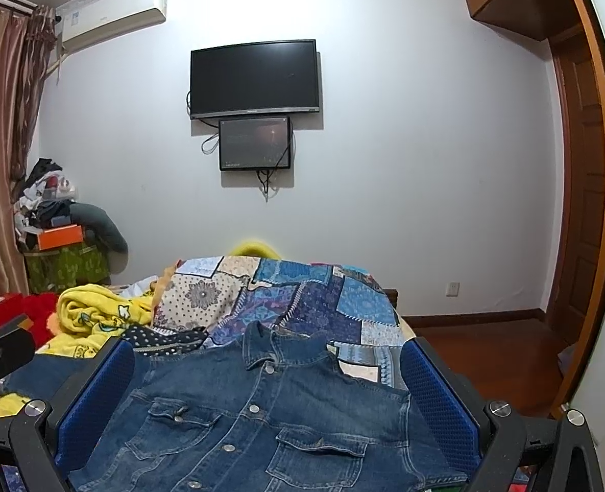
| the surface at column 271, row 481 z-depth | 0.3 m |
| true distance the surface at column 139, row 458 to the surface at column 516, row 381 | 1.7 m |
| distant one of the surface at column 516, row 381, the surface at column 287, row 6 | The surface at column 287, row 6 |
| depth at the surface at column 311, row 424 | 0.4 m |
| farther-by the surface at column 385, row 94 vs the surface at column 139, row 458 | 1.3 m |
